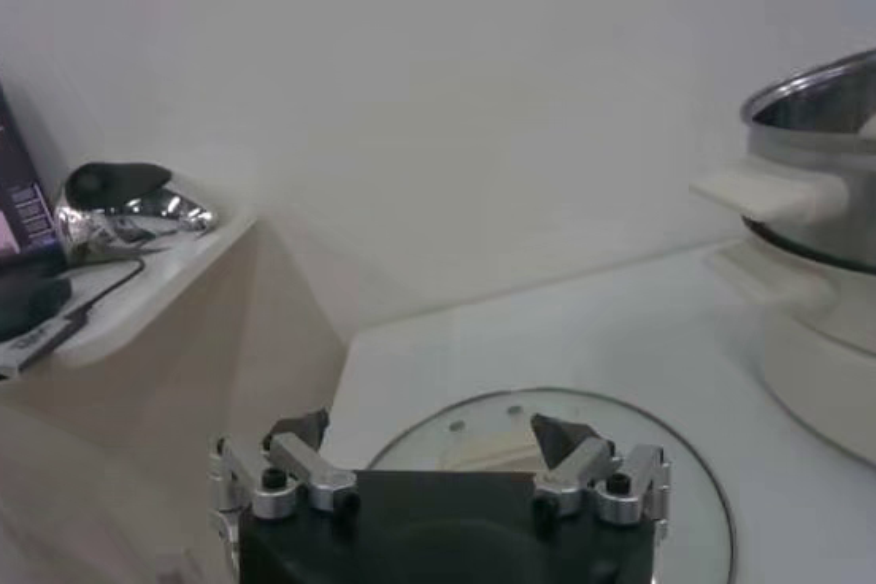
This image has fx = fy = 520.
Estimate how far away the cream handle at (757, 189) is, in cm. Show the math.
Real span ≈ 8.0 cm
Opposite edges: (704, 177), (843, 209)
Span in the image = sqrt((843 - 704)^2 + (209 - 177)^2) = 143 px
Distance = focal length * real span / span in the image = 520 * 8.0 / 143 = 29.1 cm
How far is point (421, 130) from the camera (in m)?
0.627
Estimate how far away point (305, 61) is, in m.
0.600
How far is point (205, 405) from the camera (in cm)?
79.9
